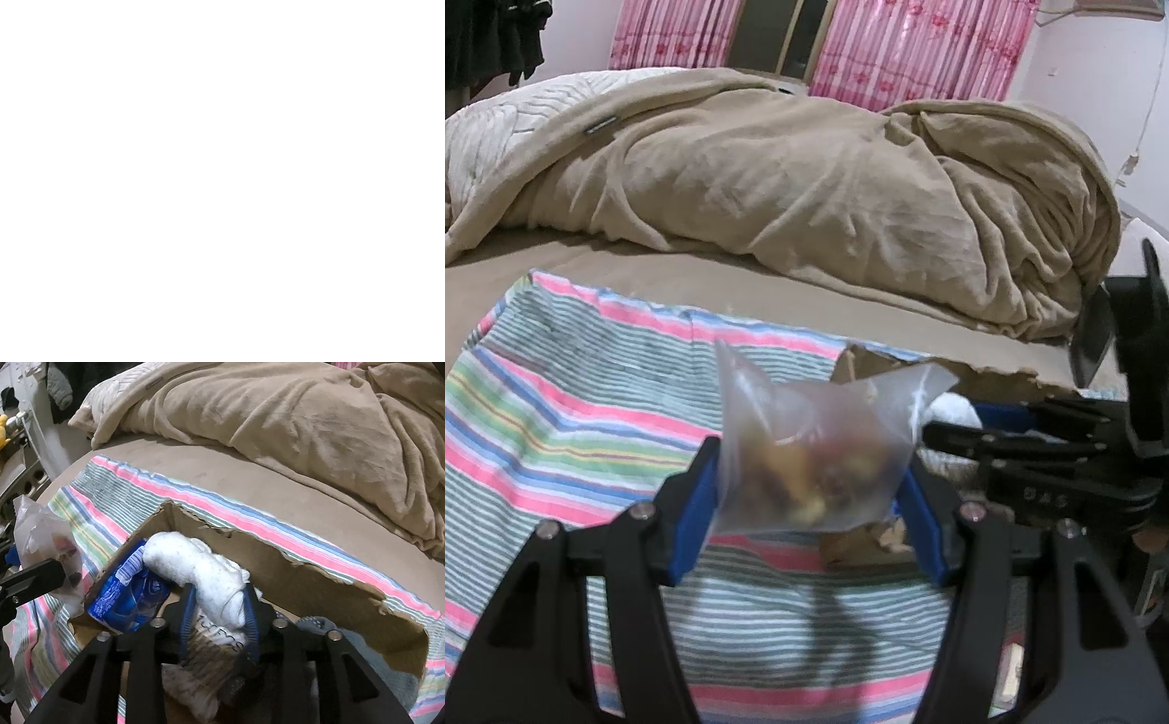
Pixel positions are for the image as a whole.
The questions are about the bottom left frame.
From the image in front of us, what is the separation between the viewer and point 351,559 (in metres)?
0.164

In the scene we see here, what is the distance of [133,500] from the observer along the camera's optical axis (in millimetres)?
242

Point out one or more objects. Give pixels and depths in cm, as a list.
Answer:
- white sock roll (203, 571): 11.5 cm
- cardboard box (280, 571): 11.6 cm

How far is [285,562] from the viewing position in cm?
10.8

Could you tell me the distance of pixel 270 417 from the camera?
9.51 inches

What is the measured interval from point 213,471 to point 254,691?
31.4cm

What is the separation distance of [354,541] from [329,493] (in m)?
0.093

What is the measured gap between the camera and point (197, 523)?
0.134m

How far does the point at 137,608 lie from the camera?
0.125 m

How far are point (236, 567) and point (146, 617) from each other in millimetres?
87

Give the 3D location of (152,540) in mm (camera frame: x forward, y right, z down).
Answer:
(128, -51, -2)

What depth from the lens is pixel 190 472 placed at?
0.310 meters

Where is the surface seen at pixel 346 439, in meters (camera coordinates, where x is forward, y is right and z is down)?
(0.201, 0.191, -0.156)

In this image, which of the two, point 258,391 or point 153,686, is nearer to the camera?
point 153,686

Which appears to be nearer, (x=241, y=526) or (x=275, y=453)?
(x=241, y=526)

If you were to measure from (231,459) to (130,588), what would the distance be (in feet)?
0.975

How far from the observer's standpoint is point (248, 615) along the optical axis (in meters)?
0.092
